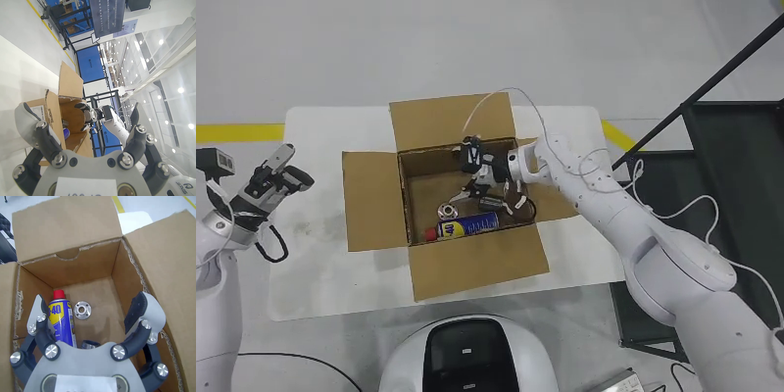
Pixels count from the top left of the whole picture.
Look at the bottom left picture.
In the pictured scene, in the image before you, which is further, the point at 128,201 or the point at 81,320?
the point at 128,201

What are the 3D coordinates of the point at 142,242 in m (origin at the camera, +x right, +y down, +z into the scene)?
(0.079, -0.091, 0.157)

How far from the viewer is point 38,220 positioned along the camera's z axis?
16.1cm

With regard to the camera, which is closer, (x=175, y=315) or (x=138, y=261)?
(x=175, y=315)

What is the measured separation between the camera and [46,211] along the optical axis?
6.34 inches

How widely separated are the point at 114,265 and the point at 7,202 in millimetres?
3004

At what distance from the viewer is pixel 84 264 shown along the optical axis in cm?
22.1

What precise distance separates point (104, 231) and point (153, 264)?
0.368 ft

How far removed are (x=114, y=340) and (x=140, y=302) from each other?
8.06 inches

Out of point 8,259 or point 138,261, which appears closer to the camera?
point 138,261

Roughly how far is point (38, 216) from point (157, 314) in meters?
0.265

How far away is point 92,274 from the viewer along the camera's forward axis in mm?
275

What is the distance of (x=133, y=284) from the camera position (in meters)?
0.175

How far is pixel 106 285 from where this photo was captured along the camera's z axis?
0.989 feet

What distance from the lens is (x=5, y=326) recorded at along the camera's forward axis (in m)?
0.121

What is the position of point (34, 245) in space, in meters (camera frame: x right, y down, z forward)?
(-0.133, -0.101, 0.163)

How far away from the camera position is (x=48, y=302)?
25.3cm
